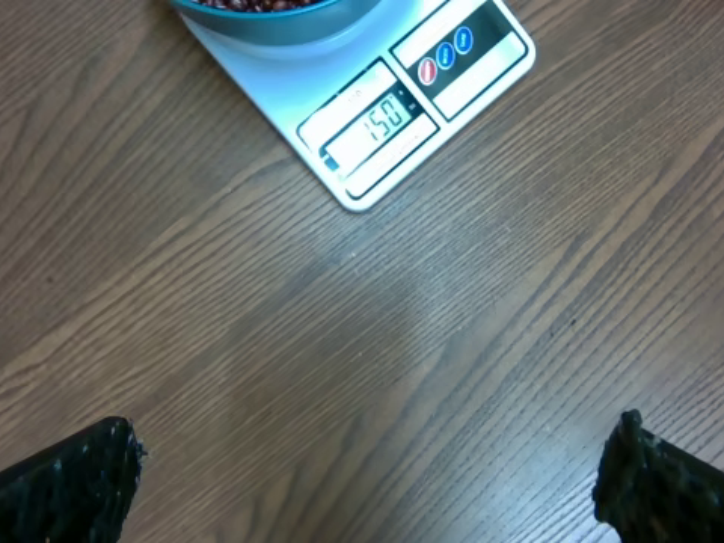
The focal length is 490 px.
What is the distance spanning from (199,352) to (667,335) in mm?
294

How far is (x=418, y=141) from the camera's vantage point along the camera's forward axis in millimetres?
292

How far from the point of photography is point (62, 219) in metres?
0.311

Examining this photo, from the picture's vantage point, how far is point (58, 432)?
0.307 m

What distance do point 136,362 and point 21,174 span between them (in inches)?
5.49

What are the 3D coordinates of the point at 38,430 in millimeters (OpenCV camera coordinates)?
(-200, 99, 307)

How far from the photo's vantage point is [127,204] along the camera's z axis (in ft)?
1.019

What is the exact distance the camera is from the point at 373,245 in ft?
1.005

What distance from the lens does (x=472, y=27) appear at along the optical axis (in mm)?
290

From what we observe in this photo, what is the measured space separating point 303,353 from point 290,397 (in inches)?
1.11

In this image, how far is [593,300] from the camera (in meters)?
0.303

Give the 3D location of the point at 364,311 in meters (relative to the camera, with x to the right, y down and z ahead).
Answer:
(0.002, 0.025, 0.306)

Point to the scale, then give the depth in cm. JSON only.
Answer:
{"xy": [412, 104], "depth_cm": 29.1}

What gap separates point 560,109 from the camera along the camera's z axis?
0.307 meters

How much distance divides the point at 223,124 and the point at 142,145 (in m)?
0.053
